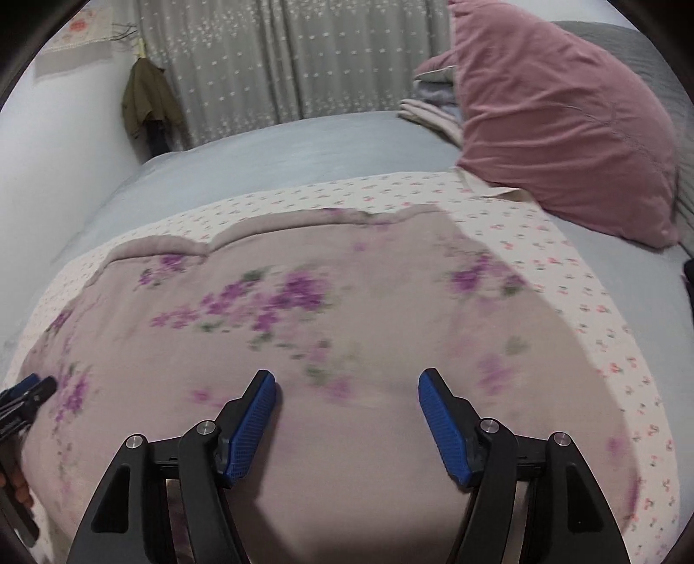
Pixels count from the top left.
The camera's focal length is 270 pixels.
Does the spot at pixel 423,301 lie beyond 300mm of the camera? -> nope
What's the distance to the spot at pixel 135,319 from the camera position (millimetres)? -> 162mm
What's the range from the camera to the spot at pixel 417,507 (millimetres)? -> 67mm
i need the depth for the spot at pixel 140,252
Report lengths in millimetres. -> 236mm
What depth would a depth sensor at the camera report for the spot at pixel 399,392 (millimetres)? -> 112mm
Depth of the spot at pixel 143,156 from the viewer (millimetres)? -> 1615mm
